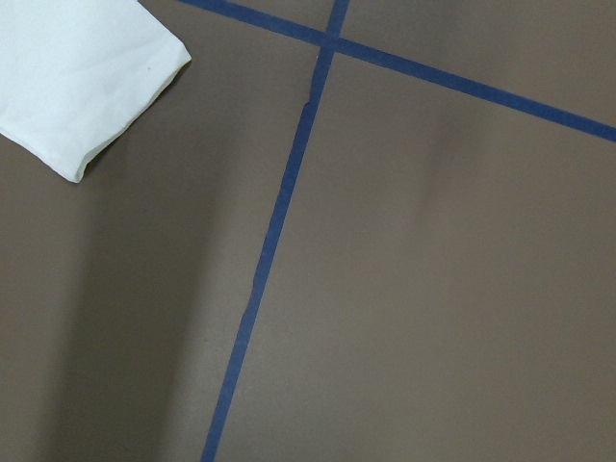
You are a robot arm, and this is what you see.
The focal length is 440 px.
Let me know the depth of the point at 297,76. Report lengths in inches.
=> approx. 12.4 in
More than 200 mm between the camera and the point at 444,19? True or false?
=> true
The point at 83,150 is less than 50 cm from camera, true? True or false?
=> true
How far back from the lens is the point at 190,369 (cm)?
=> approx. 33.5 cm
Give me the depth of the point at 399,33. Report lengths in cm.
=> approx. 31.3 cm
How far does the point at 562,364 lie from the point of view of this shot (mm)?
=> approx. 348 mm
